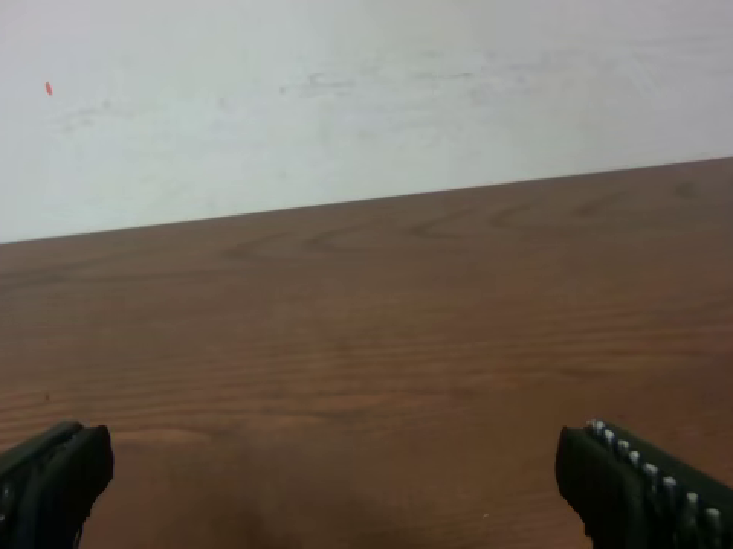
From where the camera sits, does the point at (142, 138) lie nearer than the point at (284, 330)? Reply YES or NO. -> NO.
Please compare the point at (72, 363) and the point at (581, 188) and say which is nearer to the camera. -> The point at (72, 363) is in front.
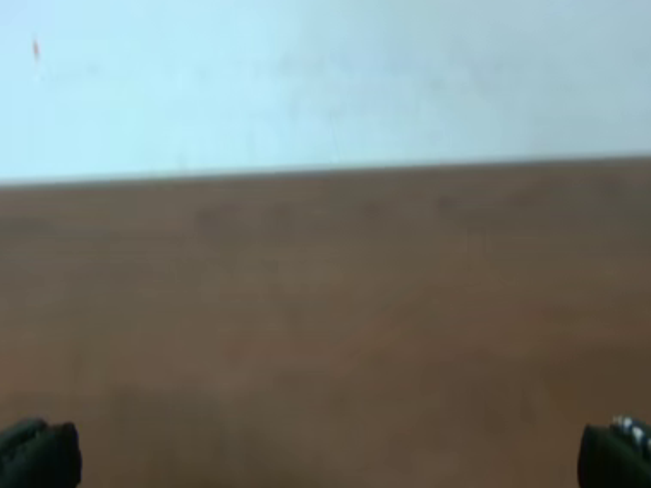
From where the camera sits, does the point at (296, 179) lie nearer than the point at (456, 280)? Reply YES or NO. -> NO.
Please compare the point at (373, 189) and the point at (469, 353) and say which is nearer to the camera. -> The point at (469, 353) is in front.
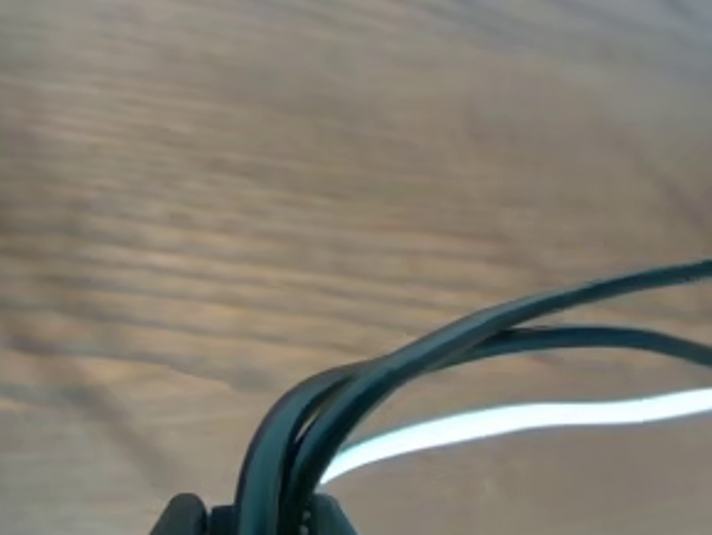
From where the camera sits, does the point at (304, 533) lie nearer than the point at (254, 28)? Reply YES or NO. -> YES.
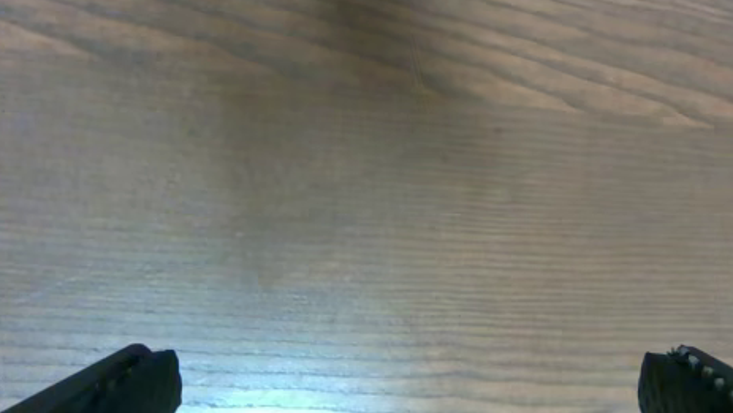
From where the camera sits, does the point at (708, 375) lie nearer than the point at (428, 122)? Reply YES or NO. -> YES.
